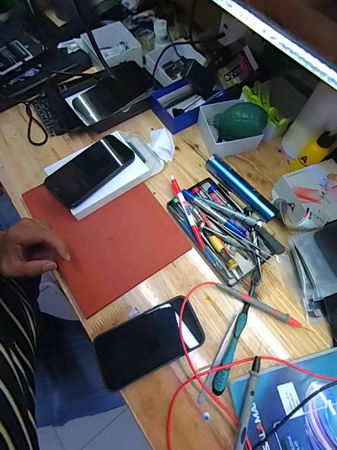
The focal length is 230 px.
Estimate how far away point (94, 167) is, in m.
0.386
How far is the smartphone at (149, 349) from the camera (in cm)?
32.7
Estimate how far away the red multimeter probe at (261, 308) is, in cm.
34.4
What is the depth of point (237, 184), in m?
0.391
